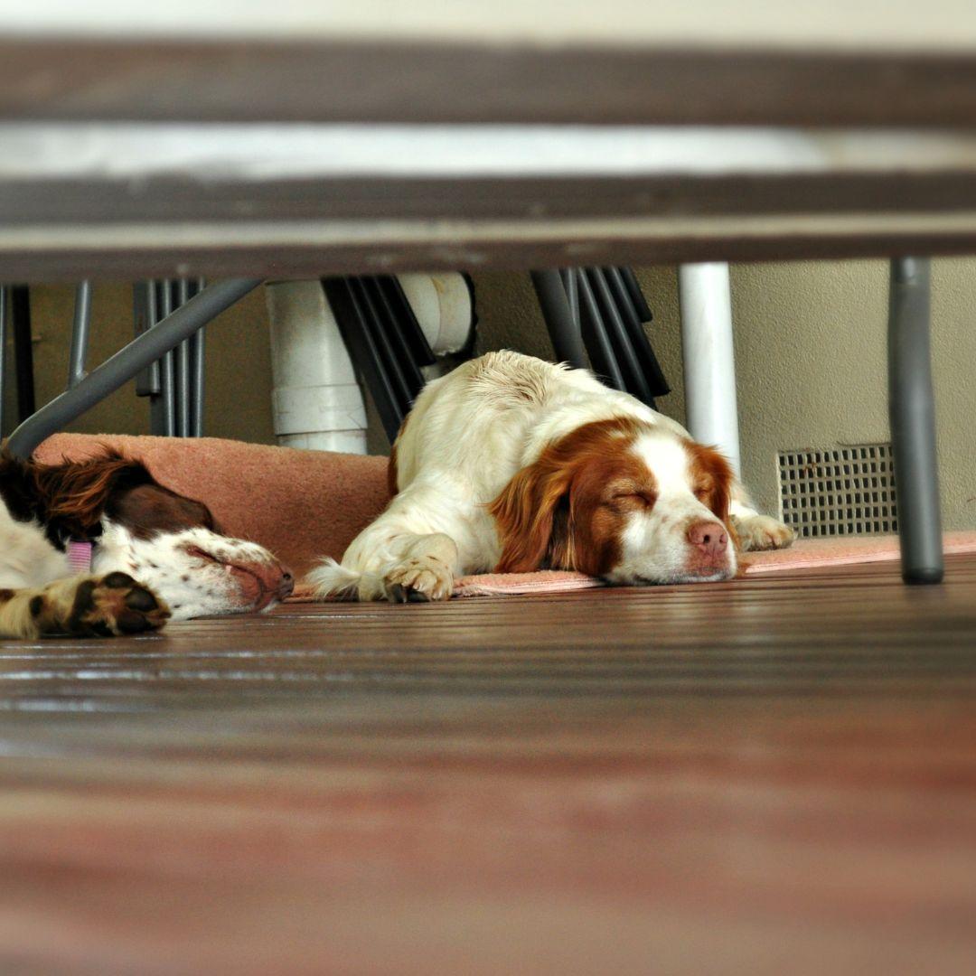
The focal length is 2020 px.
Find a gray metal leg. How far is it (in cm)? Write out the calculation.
Pixel: (915, 422)
Endpoints: (903, 258), (924, 580)
Size in the image = √((924 − 903)² + (580 − 258)²) = 323 px
Actual size ≈ 25.0 cm
Distance = focal length × actual size ÷ size in the image = 2020 × 25.0 ÷ 323 = 156.3 cm
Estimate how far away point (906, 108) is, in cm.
100.1
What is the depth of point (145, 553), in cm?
199.8
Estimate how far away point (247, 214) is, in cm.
103.2
